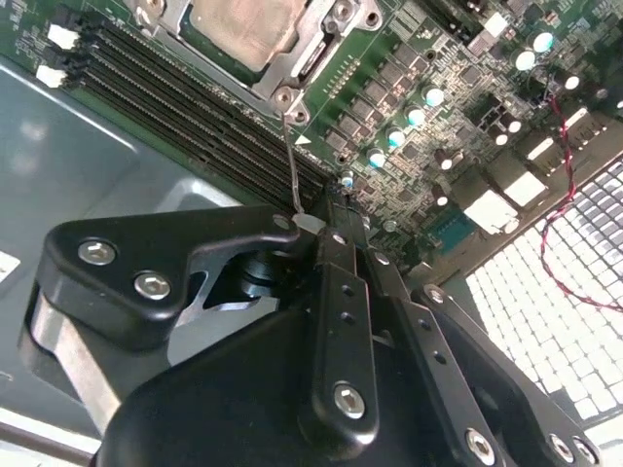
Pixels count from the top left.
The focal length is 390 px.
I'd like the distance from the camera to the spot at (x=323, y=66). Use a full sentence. The distance from the camera to the spot at (x=323, y=66) is 179mm.
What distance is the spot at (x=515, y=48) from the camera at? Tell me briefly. The spot at (x=515, y=48) is at a depth of 175mm.
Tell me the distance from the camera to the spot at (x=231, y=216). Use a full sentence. The picture puts the spot at (x=231, y=216) at a depth of 101mm.
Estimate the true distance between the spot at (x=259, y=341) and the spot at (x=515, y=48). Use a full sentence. The estimated distance from the spot at (x=515, y=48) to the spot at (x=259, y=341) is 179mm.
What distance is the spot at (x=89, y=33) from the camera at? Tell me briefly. The spot at (x=89, y=33) sits 171mm from the camera.
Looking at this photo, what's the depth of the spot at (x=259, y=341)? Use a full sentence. Seen from the camera, the spot at (x=259, y=341) lies at a depth of 74mm.
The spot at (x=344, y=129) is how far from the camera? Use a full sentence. Seen from the camera, the spot at (x=344, y=129) lies at a depth of 194mm.
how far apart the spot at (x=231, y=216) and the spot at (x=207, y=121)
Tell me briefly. The spot at (x=231, y=216) and the spot at (x=207, y=121) are 118mm apart.
